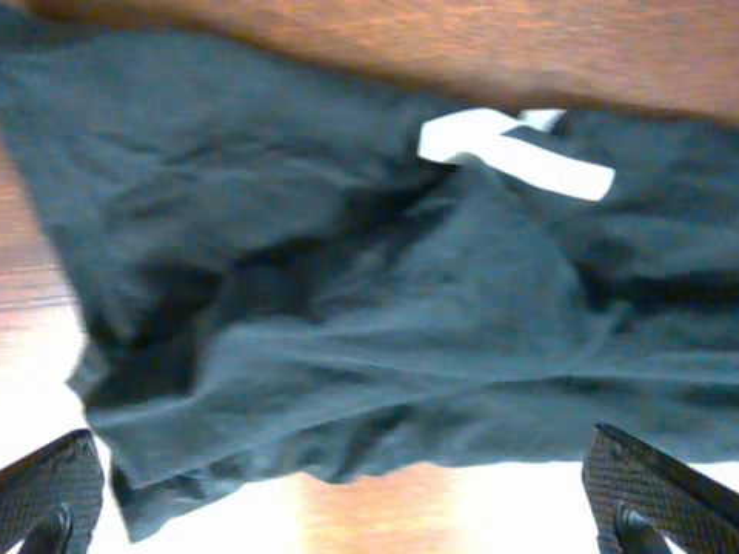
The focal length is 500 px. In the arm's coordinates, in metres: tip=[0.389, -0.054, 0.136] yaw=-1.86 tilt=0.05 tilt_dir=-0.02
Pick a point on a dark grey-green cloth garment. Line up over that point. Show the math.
Dark grey-green cloth garment: at (313, 308)
Going straight down, the gripper lands at: (348, 257)
Error right in the image ≈ -0.013 m
Error up in the image ≈ -0.016 m
Image right, in the arm's axes = (cos(yaw), sin(yaw)) = (cos(-1.86), sin(-1.86)) = (-0.285, -0.958)
Image up, in the arm's axes = (-sin(yaw), cos(yaw)) = (0.958, -0.285)
Move = error right × image right + error up × image up = -0.013 × (-0.285, -0.958) + (-0.016) × (0.958, -0.285) = (-0.012, 0.017) m
Goal = tip + move = (0.389, -0.054) + (-0.012, 0.017) = (0.377, -0.037) m
Distance to move = √((-0.012)² + 0.017²) = 0.021 m
Already lined up (within 0.02 m)? 0.021 ≥ 0.02, so no
